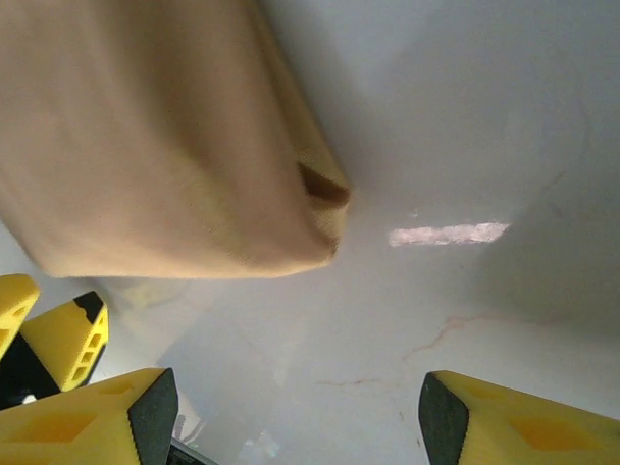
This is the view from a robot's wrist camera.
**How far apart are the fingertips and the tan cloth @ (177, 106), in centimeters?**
6.9 centimeters

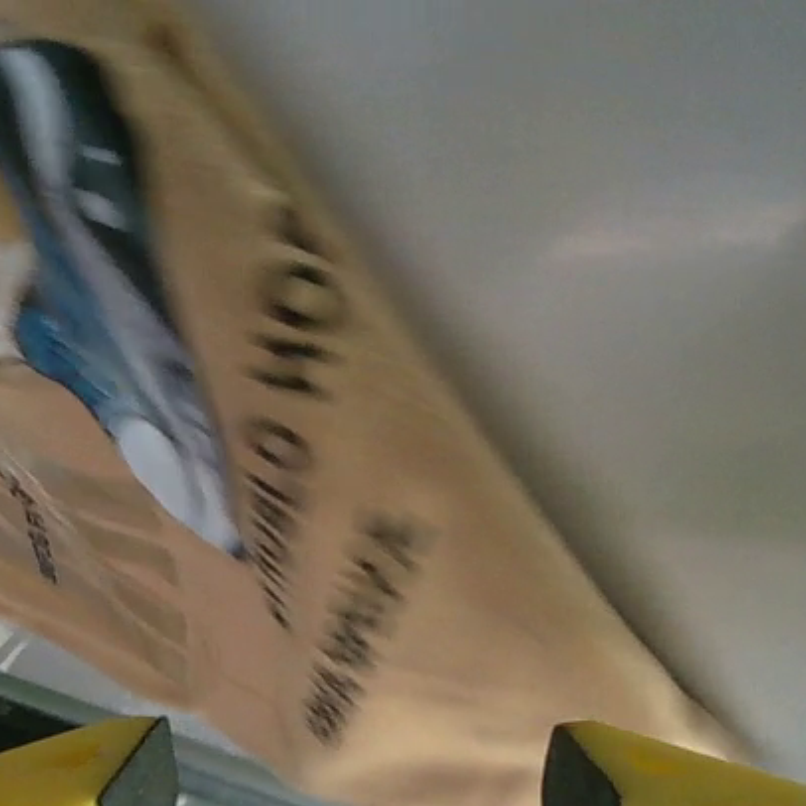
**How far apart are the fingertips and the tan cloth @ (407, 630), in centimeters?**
3.6 centimeters

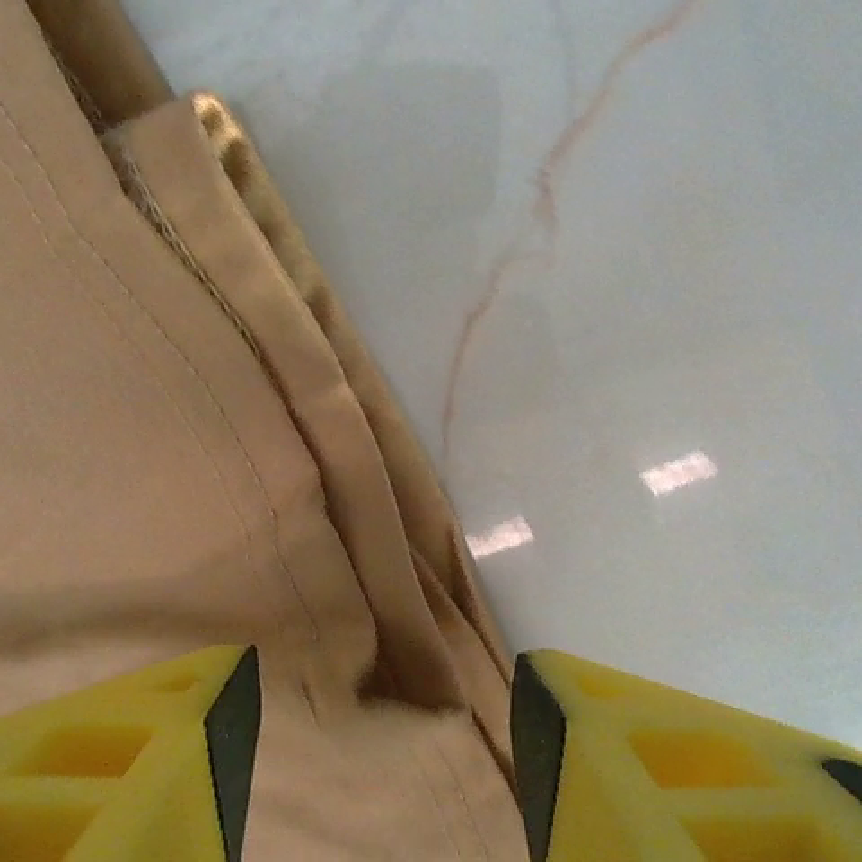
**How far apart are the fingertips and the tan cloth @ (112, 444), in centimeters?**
6.6 centimeters

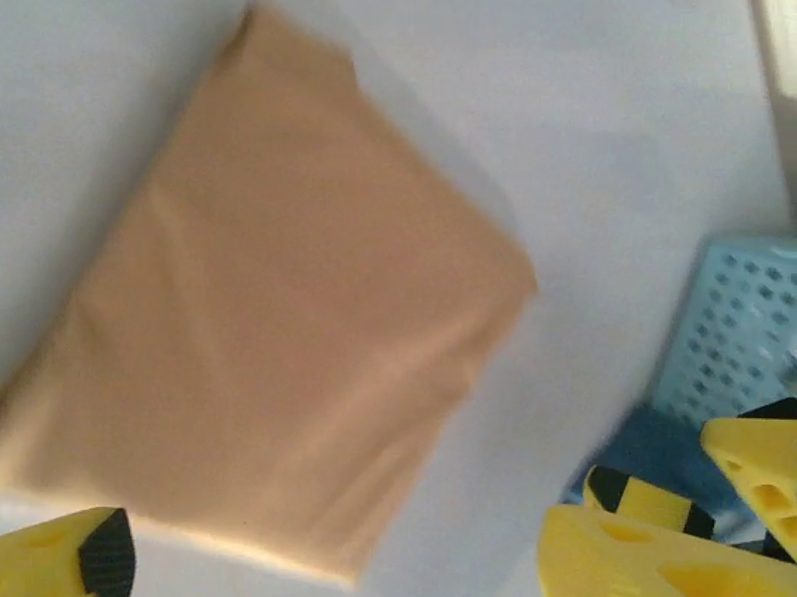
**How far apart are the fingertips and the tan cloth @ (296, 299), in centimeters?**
13.2 centimeters

